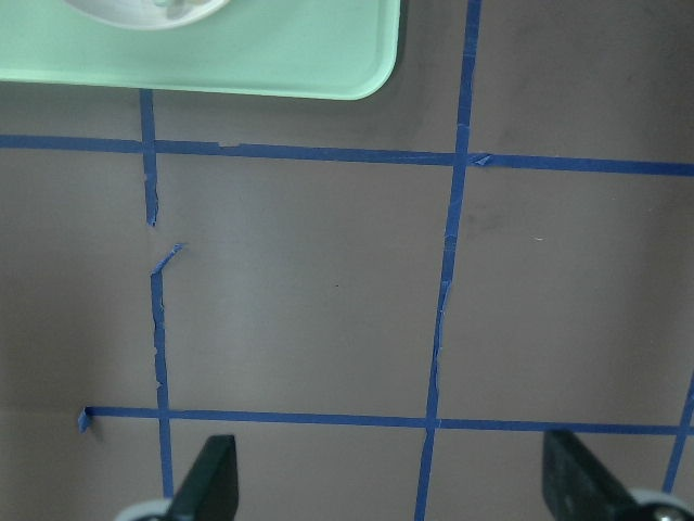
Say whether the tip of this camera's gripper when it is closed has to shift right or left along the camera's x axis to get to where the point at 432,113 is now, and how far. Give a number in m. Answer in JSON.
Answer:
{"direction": "right", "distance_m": 0.052}

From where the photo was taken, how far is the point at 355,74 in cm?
37.9

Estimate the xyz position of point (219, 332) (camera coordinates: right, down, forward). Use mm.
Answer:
(-112, 61, 439)

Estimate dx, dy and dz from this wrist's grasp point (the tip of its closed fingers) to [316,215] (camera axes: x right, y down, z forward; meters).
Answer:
(-0.039, -0.096, 0.250)

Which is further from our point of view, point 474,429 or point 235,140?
point 474,429

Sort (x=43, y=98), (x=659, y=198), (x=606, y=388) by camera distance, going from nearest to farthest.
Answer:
(x=43, y=98)
(x=659, y=198)
(x=606, y=388)

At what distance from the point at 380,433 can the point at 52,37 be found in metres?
0.422

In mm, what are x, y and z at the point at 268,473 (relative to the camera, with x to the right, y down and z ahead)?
(-77, 203, 483)

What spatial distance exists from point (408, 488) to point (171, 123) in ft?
1.295

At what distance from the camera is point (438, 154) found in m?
0.398

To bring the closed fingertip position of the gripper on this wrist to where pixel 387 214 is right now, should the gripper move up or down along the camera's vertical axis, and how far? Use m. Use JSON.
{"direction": "up", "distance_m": 0.097}

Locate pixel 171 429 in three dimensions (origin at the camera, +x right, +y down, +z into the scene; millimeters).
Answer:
(-164, 155, 466)

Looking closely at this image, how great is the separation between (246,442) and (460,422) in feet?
0.658

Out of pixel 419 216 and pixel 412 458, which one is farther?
pixel 412 458

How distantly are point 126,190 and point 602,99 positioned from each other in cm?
38.0

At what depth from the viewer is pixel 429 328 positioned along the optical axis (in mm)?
441

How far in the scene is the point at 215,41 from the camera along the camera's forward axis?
1.216 feet

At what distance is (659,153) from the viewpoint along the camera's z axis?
40.0 centimetres

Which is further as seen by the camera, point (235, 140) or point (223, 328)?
point (223, 328)

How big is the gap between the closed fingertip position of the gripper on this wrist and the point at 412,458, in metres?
0.348

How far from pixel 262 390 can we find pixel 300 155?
212 millimetres

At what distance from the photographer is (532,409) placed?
0.467 m

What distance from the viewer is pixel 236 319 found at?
1.430 feet

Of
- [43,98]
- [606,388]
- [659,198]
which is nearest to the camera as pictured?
[43,98]

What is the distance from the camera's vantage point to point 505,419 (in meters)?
0.469

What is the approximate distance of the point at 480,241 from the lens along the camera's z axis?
419mm

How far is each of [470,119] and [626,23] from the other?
13.2cm
